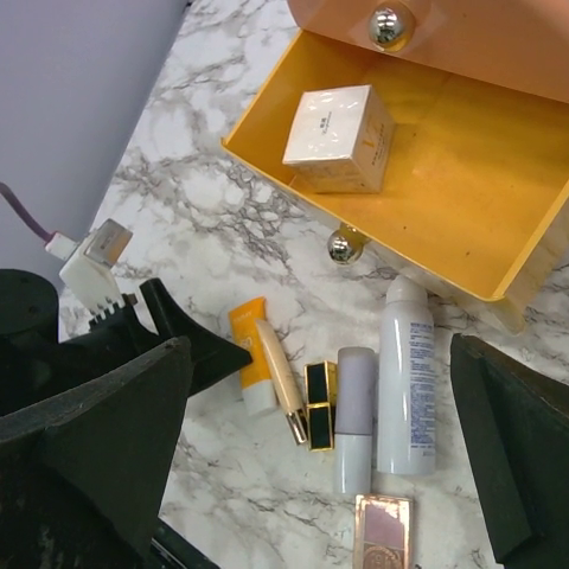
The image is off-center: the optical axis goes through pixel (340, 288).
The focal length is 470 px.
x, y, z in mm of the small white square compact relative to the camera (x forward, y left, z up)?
307, 2, 100

